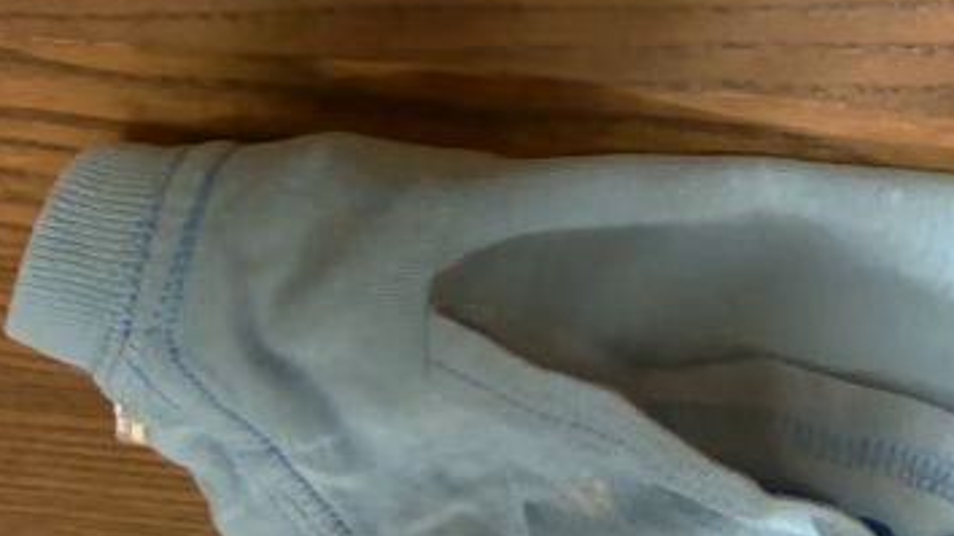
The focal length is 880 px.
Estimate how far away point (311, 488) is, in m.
0.170
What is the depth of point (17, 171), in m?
0.167
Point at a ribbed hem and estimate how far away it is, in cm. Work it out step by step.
Location: (68, 319)
Edges: (58, 359), (117, 147)
Size in pixels = sqrt((117 - 58)^2 + (359 - 147)^2) = 220 px
Real size: about 3.8 cm
Distance = focal length * real size / size in pixels = 880 * 3.8 / 220 = 15.2 cm
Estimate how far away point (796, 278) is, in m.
0.167
